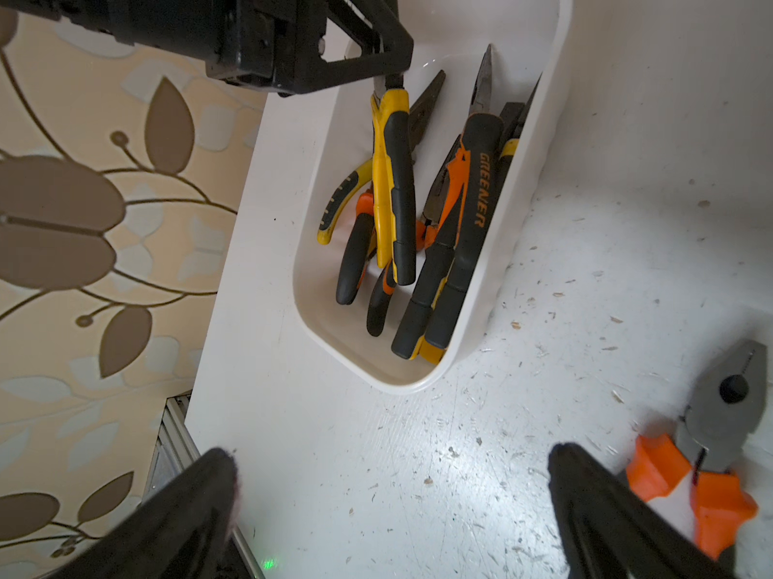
Tell me if the tool tip is pointed at the yellow-and-black plier seen at <393, 175> with no more than 30 mm of miss. Yes or no?
Answer: no
How far must you still advance to be level with the yellow-and-black plier seen at <393, 175>? (in millimetres) Number only.
Answer: 137
